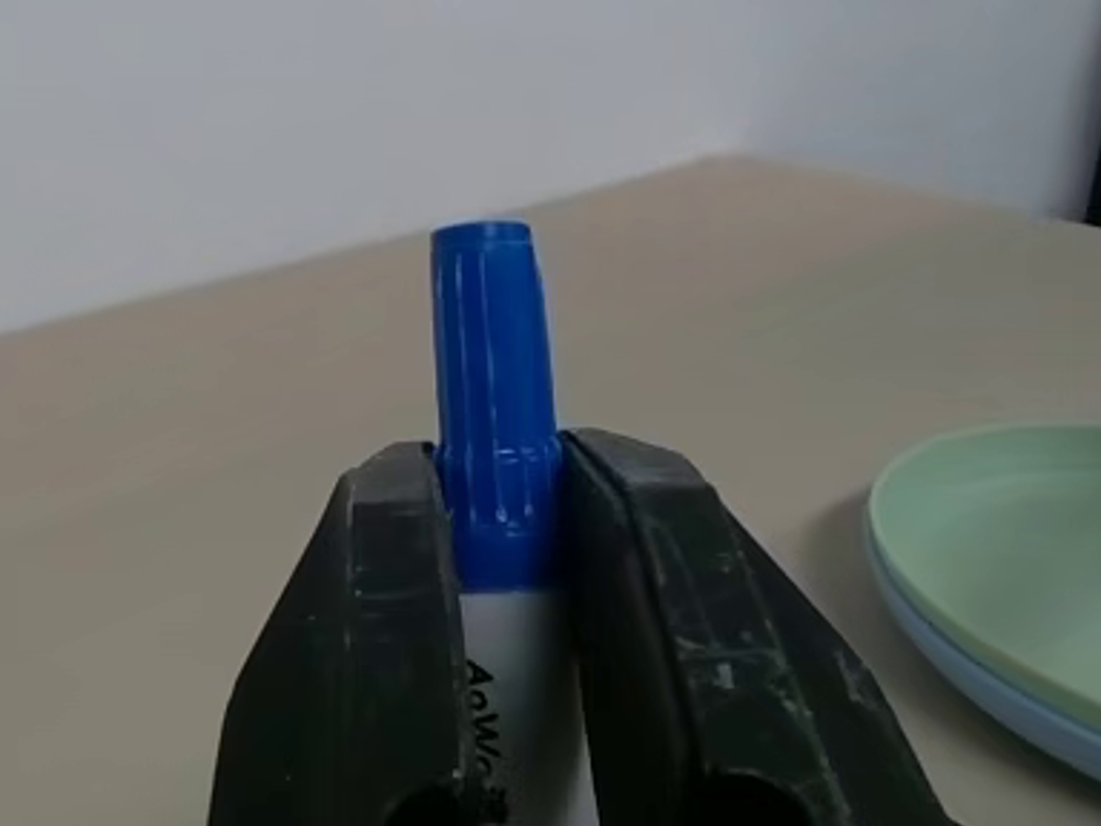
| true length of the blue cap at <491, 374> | 1.3 inches |
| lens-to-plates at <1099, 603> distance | 13.3 inches |
